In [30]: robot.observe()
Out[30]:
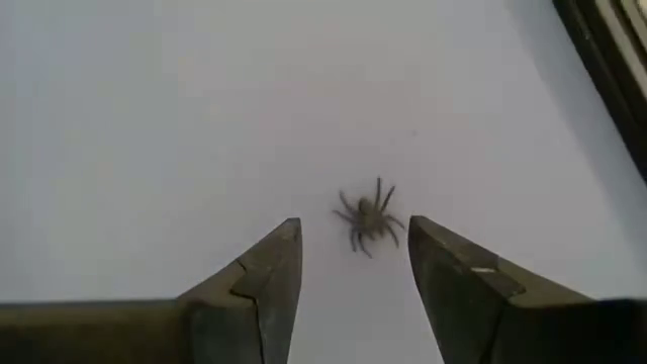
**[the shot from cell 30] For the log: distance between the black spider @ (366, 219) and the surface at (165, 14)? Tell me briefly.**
roughly 14.2 cm

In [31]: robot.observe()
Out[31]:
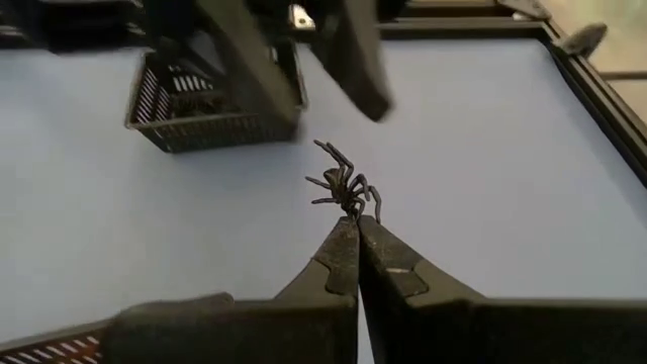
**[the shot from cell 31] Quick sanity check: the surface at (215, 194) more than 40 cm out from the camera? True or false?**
False

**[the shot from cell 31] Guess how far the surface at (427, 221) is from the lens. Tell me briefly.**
28.3 cm or so.

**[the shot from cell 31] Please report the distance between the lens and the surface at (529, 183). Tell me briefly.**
Close to 30.7 cm.

